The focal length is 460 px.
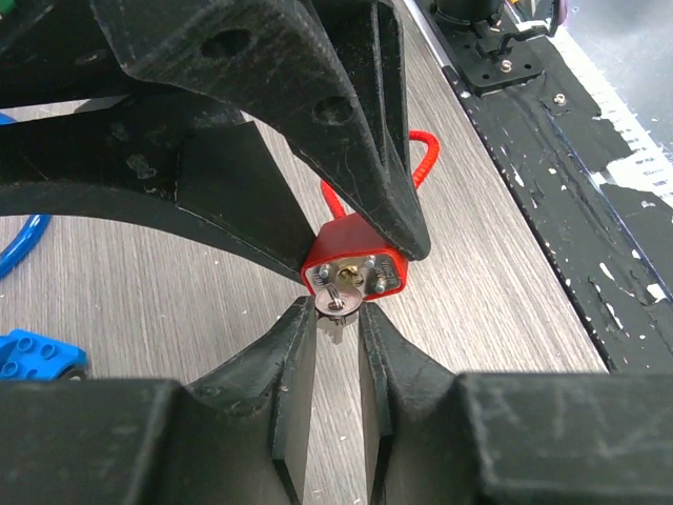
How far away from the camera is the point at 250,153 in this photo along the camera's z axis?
153 millimetres

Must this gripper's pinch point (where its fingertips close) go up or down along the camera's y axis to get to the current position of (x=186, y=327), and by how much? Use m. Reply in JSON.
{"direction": "down", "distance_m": 0.032}

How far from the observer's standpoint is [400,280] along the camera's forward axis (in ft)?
0.483

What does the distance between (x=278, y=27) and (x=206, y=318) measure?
27.0 cm

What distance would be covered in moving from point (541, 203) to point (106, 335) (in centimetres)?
32.7

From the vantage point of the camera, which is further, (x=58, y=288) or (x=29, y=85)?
(x=58, y=288)

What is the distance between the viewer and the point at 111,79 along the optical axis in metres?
0.098

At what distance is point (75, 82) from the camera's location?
9.0 cm

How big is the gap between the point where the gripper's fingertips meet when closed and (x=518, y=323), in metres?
0.197

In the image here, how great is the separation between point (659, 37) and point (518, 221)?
256 millimetres

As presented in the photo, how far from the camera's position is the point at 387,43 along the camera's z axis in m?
0.137

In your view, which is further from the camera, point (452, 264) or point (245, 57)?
point (452, 264)

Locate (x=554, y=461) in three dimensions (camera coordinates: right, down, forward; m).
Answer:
(0.015, 0.014, 0.031)

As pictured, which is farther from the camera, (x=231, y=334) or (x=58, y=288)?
(x=58, y=288)

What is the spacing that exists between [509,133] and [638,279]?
0.150 meters

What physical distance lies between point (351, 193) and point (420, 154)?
265 millimetres

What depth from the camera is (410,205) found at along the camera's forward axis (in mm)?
144

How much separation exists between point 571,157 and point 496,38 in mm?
133

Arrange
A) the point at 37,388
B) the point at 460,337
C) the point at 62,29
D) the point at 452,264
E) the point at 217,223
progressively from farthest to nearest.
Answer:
1. the point at 452,264
2. the point at 460,337
3. the point at 217,223
4. the point at 62,29
5. the point at 37,388

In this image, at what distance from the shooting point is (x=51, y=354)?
11.06 inches

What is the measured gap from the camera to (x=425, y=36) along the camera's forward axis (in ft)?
1.419

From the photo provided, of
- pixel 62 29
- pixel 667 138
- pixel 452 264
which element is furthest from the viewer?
pixel 667 138

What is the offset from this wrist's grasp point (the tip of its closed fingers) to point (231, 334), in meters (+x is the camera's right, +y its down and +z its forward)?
(-0.069, 0.036, 0.157)

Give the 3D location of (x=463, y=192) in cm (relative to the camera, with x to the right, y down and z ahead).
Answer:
(9.8, -4.7, 35.0)

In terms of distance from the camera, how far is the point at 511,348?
0.961 ft

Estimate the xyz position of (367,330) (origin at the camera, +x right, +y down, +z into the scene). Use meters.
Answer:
(0.008, 0.020, 0.113)

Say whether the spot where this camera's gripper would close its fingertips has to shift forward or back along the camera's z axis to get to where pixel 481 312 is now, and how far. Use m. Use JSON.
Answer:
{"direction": "forward", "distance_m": 0.156}
